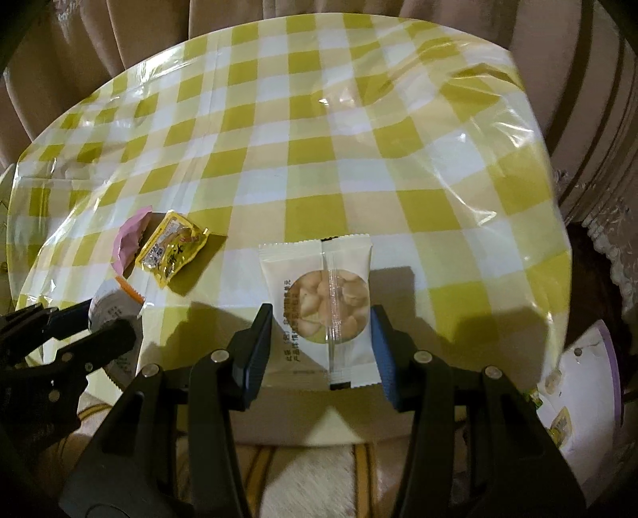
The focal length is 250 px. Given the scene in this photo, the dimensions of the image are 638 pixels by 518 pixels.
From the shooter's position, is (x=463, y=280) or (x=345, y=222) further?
(x=345, y=222)

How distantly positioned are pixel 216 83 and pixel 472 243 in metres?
0.472

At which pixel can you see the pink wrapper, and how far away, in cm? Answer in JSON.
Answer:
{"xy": [127, 241], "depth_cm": 20.8}

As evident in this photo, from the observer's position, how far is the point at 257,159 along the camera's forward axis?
11.11 inches

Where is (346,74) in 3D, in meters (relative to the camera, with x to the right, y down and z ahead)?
(0.038, -0.273, 0.315)

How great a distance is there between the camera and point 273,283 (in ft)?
0.393

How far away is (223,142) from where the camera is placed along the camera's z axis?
31.3 centimetres

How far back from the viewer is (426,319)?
0.166 metres

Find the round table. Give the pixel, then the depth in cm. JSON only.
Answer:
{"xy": [359, 159], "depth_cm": 26.9}

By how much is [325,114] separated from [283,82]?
111 millimetres

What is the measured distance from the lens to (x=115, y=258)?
0.198 m

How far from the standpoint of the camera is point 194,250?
0.200m

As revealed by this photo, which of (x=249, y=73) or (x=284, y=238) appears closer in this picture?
(x=284, y=238)

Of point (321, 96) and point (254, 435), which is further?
point (321, 96)

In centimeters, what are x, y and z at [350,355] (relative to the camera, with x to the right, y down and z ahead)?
(1.3, 4.9, 10.4)

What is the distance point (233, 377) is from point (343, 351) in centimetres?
5.2

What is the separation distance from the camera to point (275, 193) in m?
0.247

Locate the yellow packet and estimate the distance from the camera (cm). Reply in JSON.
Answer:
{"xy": [172, 247], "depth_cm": 19.7}

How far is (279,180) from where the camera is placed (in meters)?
0.258

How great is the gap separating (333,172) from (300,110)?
155 mm
